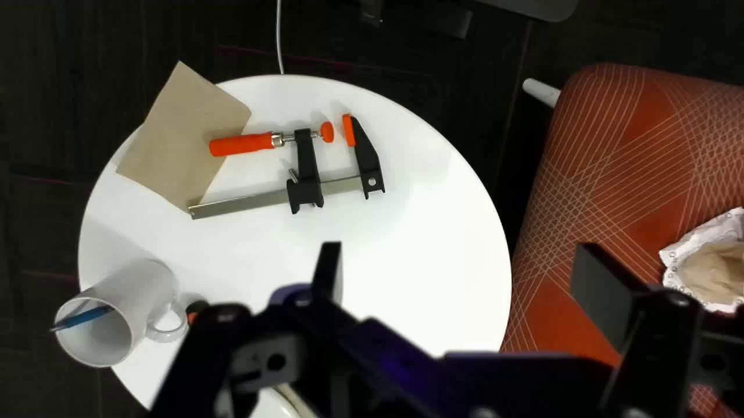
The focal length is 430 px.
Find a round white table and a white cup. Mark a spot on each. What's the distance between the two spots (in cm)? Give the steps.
Round white table: pixel (406, 243), depth ≈ 57.6 cm
White cup: pixel (145, 289), depth ≈ 53.1 cm
Offset in the image plane ≈ 33.3 cm
Depth offset = 57.6 − 53.1 = 4.5 cm
Distance = √(offset in the image plane² + depth offset²) = √(33.3² + 4.5²) = 33.6 cm
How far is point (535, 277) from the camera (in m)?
0.767
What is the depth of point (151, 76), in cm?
121.4
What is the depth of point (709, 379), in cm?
11.6
